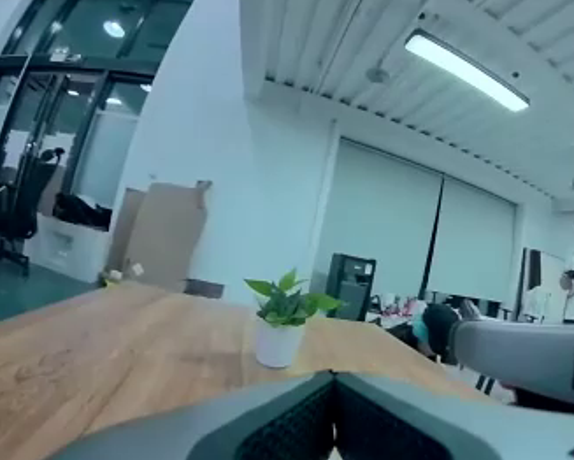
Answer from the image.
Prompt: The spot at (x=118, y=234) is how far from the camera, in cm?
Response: Somewhere near 274.2 cm.

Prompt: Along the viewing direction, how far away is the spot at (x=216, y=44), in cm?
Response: It's about 297.9 cm away.

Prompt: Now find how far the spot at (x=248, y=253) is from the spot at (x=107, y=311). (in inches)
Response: About 95.2 in, straight-line.

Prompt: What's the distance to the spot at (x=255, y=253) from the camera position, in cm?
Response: About 302.3 cm.

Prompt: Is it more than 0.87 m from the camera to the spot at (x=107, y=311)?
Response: nope

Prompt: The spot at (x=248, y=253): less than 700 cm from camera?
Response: yep

